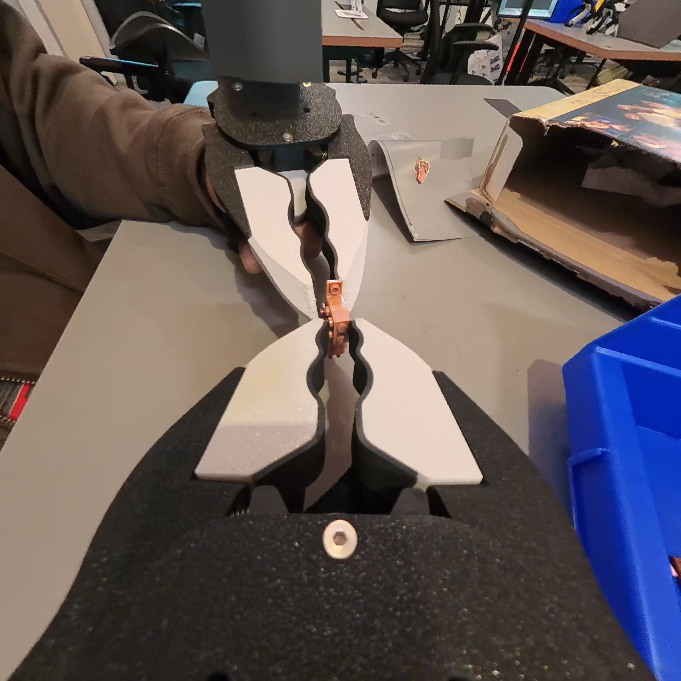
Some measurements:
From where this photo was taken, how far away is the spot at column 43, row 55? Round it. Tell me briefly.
It's about 0.25 m away.
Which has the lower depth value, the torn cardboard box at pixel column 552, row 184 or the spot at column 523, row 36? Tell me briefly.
The torn cardboard box at pixel column 552, row 184, I think.
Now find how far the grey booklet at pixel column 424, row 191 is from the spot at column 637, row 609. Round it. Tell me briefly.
Approximately 0.34 m.
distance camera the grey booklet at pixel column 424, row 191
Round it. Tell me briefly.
I'd say 0.32 m.
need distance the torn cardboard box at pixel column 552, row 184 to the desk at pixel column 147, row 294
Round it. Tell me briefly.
It's about 0.48 m.
